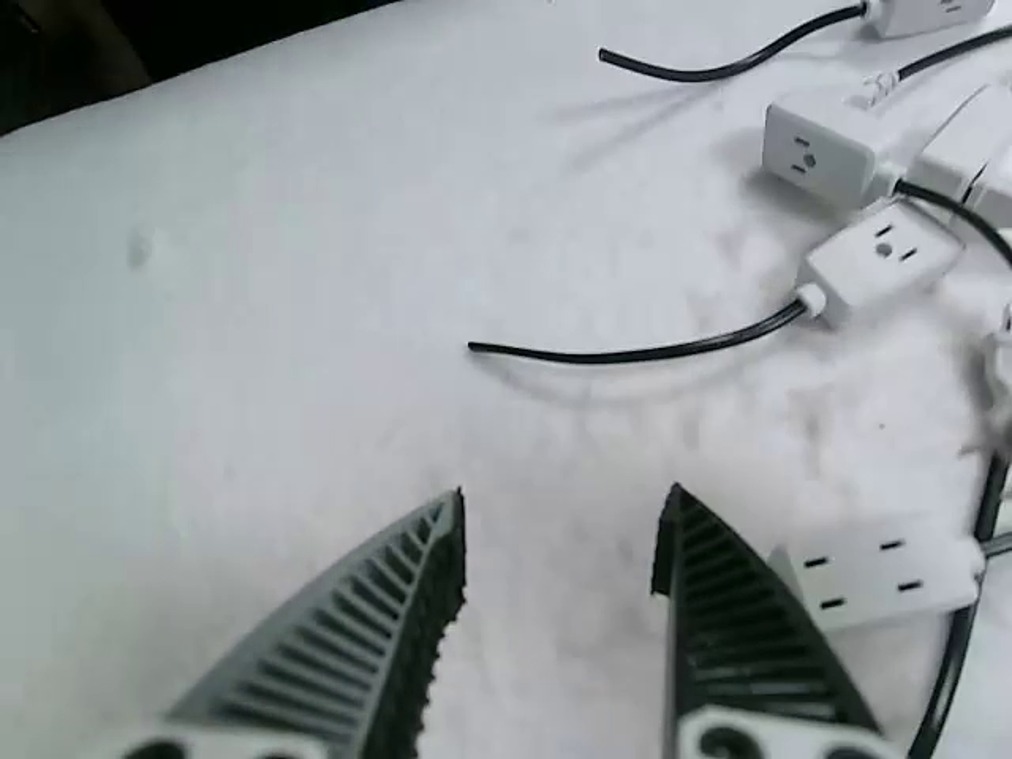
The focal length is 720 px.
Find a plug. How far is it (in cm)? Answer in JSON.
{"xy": [897, 249], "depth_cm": 22.8}
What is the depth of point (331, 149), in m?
0.287
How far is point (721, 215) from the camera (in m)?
0.250
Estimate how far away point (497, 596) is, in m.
0.219
